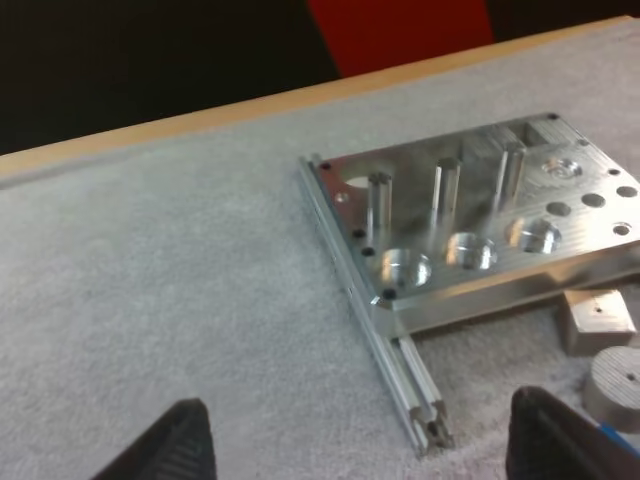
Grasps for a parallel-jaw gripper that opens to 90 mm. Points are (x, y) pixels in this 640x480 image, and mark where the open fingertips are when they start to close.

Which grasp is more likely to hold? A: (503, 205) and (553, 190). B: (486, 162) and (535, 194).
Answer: B

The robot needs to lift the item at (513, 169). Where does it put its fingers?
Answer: [[485, 187], [532, 172]]

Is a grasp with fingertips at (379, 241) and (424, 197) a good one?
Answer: No

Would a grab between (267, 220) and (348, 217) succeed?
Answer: No

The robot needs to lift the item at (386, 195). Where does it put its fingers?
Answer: [[358, 233], [398, 188]]

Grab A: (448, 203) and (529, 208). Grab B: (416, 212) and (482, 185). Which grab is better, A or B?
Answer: B

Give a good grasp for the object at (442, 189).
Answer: [[427, 174], [459, 219]]

